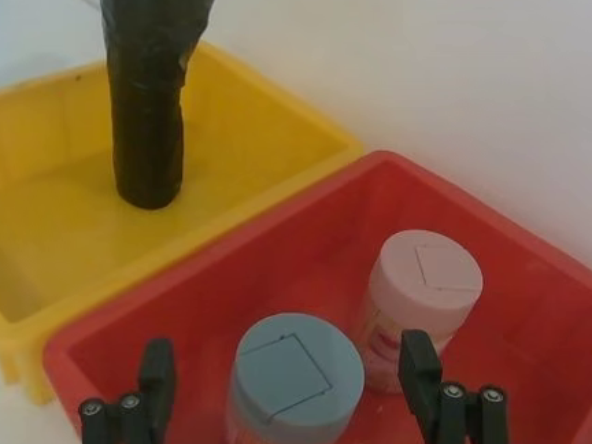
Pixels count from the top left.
Query: Which object, the blue-lidded jar near (289, 400) or the pink-lidded jar near (422, 291), has more distance to the camera?
Result: In this photo, of the blue-lidded jar near (289, 400) and the pink-lidded jar near (422, 291), the more distant one is the pink-lidded jar.
Query: Tell me the distance between the camera and point (404, 8). Round it.
Result: The camera sees point (404, 8) at a depth of 14 inches.
Query: depth from camera for point (568, 274)
Round it.
Result: Point (568, 274) lies at roughly 12 inches from the camera.
Query: Let me know the depth of point (309, 291). Round it.
Result: The distance between the lens and point (309, 291) is 13 inches.
Query: What depth does the camera see point (346, 40) at? Round it.
Result: The range from the camera to point (346, 40) is 16 inches.
Query: Less than 40 inches from the camera: is that where point (69, 41) is?
Result: yes
Query: Tell me if point (225, 280) is nearer to the camera than 20 inches.
Result: yes
Query: At what distance from the camera does point (363, 226) appear? Round it.
Result: From where the picture was taken, point (363, 226) is about 15 inches away.
